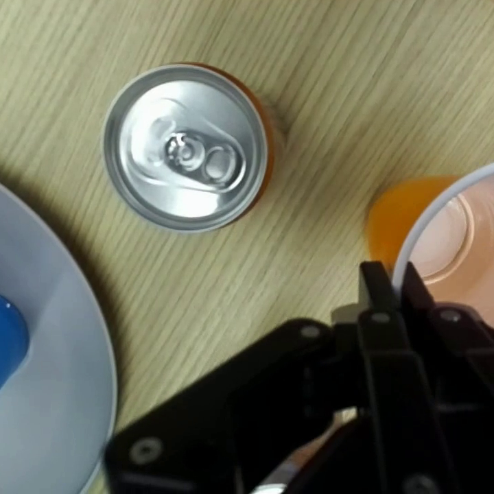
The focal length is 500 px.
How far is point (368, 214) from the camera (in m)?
0.27
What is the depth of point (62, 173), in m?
0.27
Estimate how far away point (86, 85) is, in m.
0.26
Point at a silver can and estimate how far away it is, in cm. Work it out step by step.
Pixel: (190, 131)
Edges: (106, 120), (269, 174)
Size in pixels = √((269 − 106)² + (174 − 120)²) = 172 px
Real size ≈ 5.5 cm
Distance = focal length × real size ÷ size in pixels = 500 × 5.5 ÷ 172 = 16.0 cm
